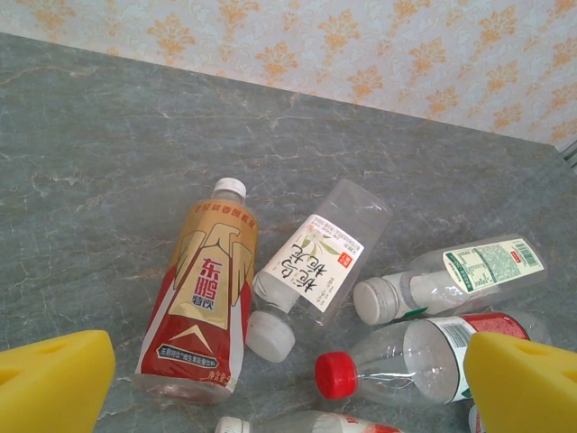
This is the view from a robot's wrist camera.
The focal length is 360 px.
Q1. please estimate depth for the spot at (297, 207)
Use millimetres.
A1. 396 mm

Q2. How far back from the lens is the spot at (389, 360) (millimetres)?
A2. 271 mm

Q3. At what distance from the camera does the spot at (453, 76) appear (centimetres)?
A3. 54.8 cm

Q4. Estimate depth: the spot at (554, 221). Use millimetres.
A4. 539 mm

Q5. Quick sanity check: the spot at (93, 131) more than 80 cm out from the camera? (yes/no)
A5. no

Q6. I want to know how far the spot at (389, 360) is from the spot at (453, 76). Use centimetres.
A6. 46.8 cm

